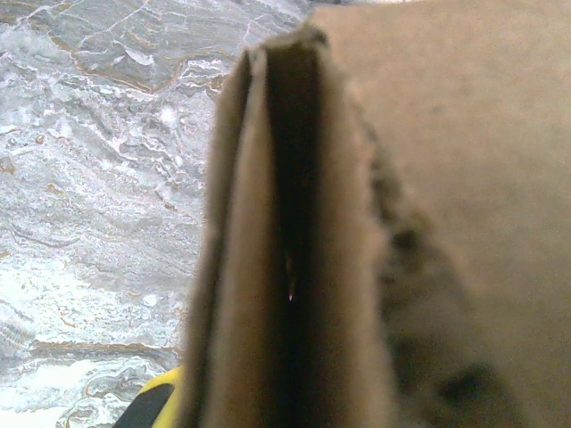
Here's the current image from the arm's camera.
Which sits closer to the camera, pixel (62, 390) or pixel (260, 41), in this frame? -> Pixel (62, 390)
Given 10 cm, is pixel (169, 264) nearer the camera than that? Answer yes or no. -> No
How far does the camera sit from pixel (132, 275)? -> 29.3 cm
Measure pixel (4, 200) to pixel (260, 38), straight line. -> 28.9 cm
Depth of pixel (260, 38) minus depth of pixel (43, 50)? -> 5.6 cm
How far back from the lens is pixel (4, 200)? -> 28.6 cm
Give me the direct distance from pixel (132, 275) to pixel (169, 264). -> 3.1 cm
